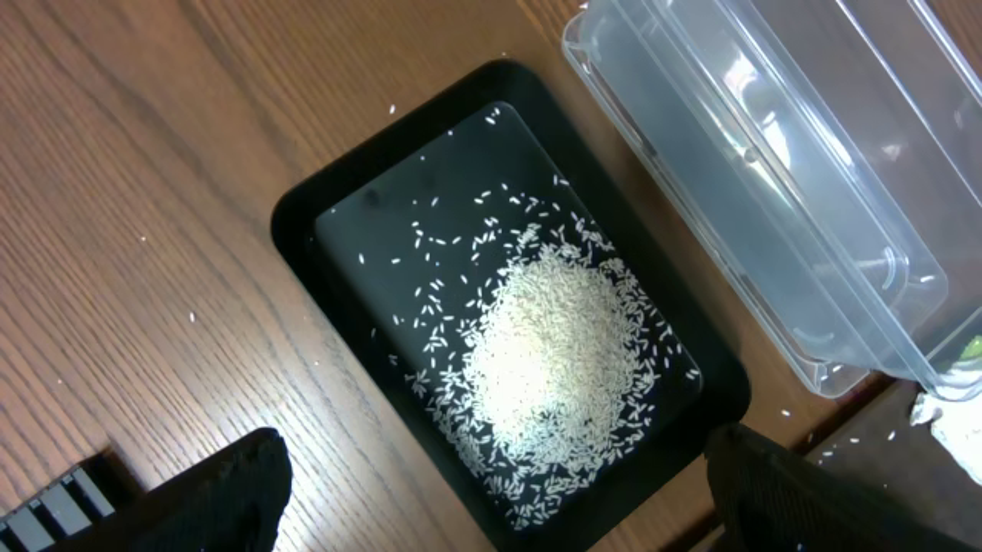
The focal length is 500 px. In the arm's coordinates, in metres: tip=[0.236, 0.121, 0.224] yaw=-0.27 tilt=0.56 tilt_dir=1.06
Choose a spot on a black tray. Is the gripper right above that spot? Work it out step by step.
Black tray: pixel (346, 213)
Where the gripper would land: (440, 358)
Offset right in the picture ~ -0.062 m
Offset up in the picture ~ 0.092 m
Picture right, in the arm's axes = (cos(yaw), sin(yaw)) = (cos(-0.27), sin(-0.27)) = (0.964, -0.267)
Picture up, in the arm's axes = (-sin(yaw), cos(yaw)) = (0.267, 0.964)
Move = offset right * picture right + offset up * picture up = -0.062 * (0.964, -0.267) + 0.092 * (0.267, 0.964) = (-0.035, 0.105) m
Goal = tip + move = (0.236, 0.121) + (-0.035, 0.105) = (0.201, 0.226) m
Length of the move = sqrt((-0.035)**2 + 0.105**2) = 0.111 m
Lined up (within 0.02 m)? 0.111 >= 0.02, so no
